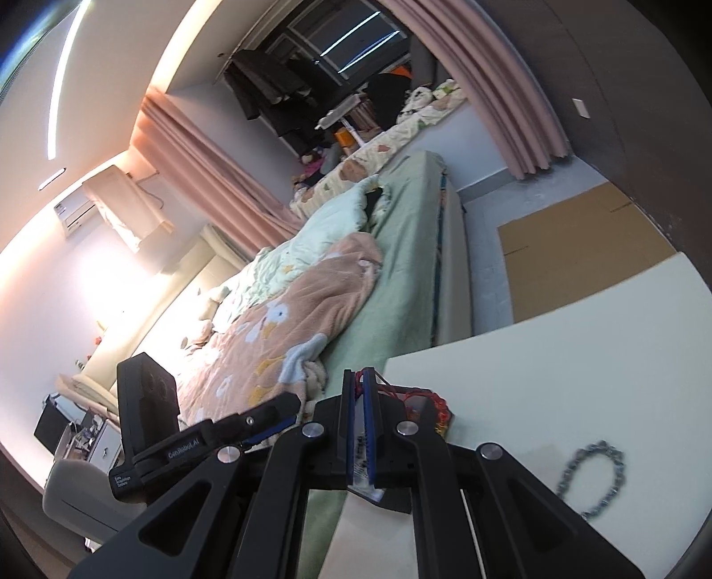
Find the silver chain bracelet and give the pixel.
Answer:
[592, 481]

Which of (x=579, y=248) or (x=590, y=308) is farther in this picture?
(x=579, y=248)

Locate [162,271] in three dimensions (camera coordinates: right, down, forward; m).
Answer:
(-1.686, -0.287, 1.934)

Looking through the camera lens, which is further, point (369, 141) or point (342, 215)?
point (369, 141)

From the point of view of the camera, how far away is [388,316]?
1.656 ft

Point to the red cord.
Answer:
(422, 396)

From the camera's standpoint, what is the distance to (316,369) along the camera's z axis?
468mm

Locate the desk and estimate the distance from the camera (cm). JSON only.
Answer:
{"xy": [556, 356], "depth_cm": 21.9}

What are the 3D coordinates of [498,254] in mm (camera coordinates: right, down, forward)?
(622, -218, 1073)

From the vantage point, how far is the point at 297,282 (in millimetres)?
668

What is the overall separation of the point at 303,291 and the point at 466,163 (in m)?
1.40

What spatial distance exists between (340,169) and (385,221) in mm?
1070

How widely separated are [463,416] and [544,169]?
1.67 m

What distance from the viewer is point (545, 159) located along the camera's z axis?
108.4 centimetres

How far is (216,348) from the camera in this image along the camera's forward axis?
116.8 cm

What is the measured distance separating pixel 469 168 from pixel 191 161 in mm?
2124

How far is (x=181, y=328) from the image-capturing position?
1703 millimetres

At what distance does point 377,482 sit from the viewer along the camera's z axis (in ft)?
0.23

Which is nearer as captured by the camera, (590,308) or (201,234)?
(590,308)

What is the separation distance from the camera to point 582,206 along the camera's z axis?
83.9cm
